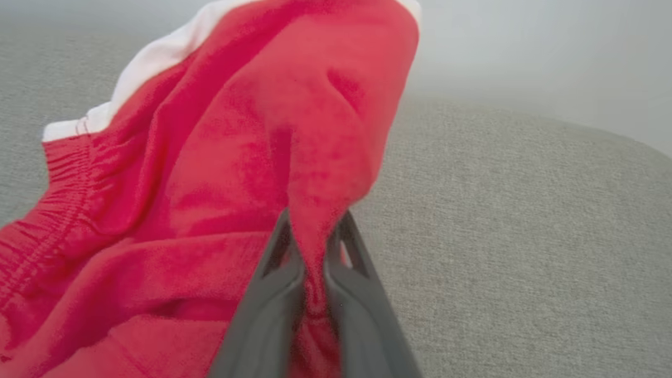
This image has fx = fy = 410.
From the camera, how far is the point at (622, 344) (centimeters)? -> 15
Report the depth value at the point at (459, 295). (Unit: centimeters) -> 15
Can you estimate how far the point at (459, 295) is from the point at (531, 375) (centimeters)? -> 4
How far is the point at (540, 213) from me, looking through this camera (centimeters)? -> 18
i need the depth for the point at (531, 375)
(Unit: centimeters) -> 14
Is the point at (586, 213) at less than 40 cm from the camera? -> Yes
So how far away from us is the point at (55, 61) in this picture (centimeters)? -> 17
